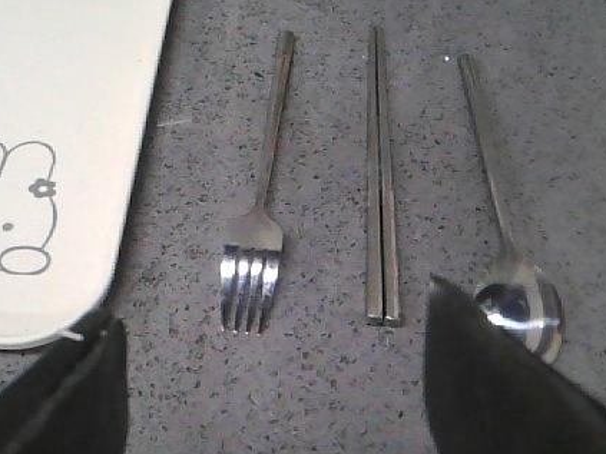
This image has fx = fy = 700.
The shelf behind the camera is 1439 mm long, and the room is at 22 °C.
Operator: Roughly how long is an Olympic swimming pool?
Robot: 50 metres
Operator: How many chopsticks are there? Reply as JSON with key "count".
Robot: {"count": 2}
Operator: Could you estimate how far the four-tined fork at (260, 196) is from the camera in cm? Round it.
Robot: 32 cm
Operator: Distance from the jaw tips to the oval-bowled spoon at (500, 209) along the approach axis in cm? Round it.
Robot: 20 cm
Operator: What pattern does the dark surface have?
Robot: Fine speckles
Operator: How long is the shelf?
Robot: The shelf is 1439 mm long.
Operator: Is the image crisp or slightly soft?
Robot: Slightly soft
